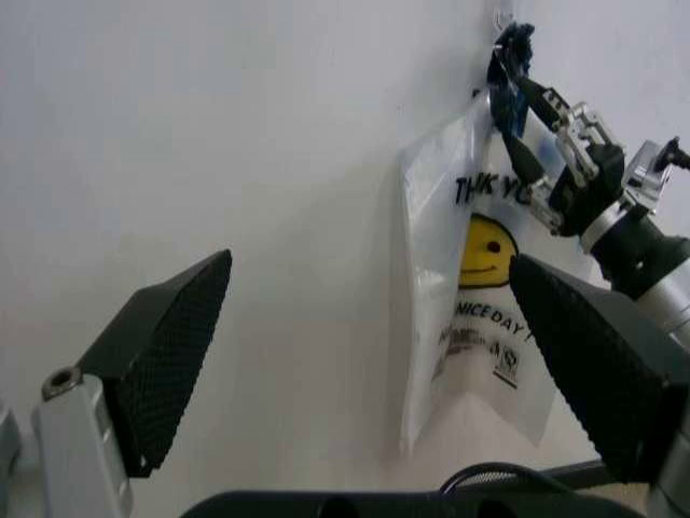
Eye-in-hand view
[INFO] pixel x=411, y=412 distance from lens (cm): 47.1
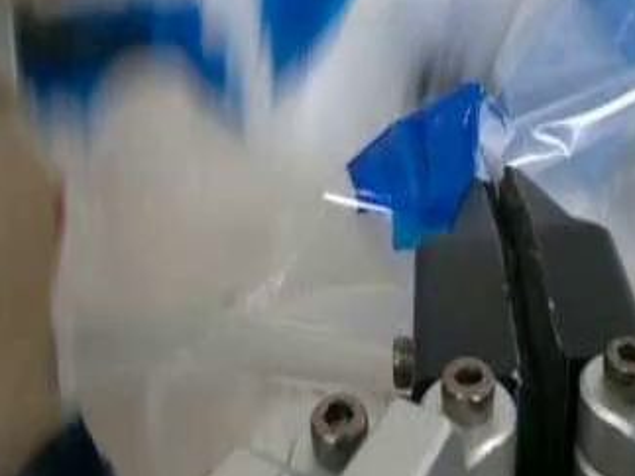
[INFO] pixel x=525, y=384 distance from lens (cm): 8.9
